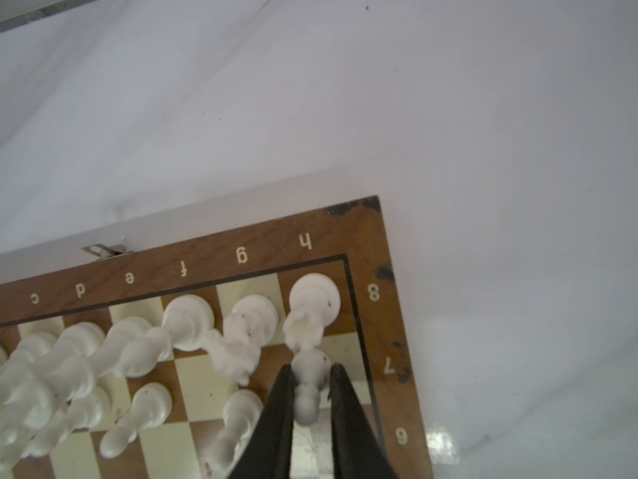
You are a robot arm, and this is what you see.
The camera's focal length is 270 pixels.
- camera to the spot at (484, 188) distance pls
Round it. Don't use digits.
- Four inches
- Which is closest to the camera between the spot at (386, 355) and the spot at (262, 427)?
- The spot at (262, 427)
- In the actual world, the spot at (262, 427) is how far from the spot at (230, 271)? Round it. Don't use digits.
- Two inches
